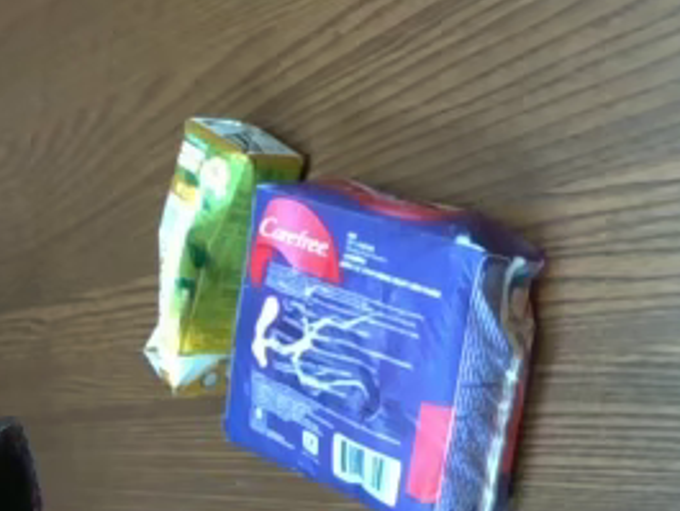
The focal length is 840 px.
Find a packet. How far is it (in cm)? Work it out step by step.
Position in the image: (386, 283)
Endpoints: (359, 499), (404, 204)
Size in pixels = √((404 − 359)² + (499 − 204)²) = 298 px
Physical size ≈ 11.6 cm
Distance = focal length × physical size / size in pixels = 840 × 11.6 / 298 = 32.7 cm
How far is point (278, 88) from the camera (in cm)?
44.7
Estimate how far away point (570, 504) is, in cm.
33.5
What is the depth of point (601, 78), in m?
0.338
